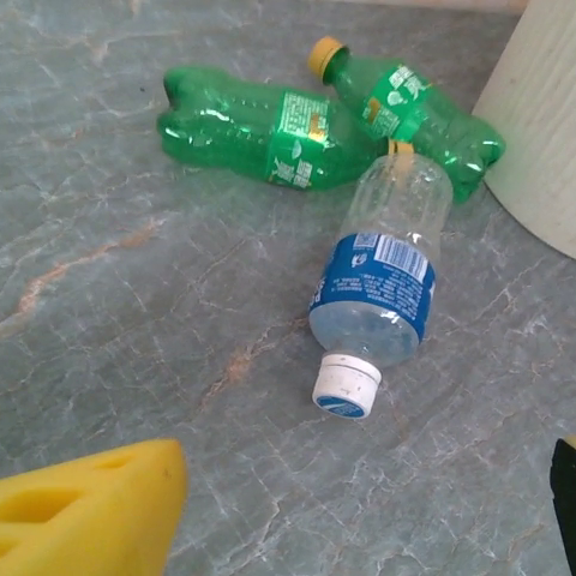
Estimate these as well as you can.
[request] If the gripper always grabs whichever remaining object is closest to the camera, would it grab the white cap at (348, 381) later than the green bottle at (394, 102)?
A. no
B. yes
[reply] A
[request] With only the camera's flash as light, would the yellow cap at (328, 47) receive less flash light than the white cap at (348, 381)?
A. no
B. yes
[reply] B
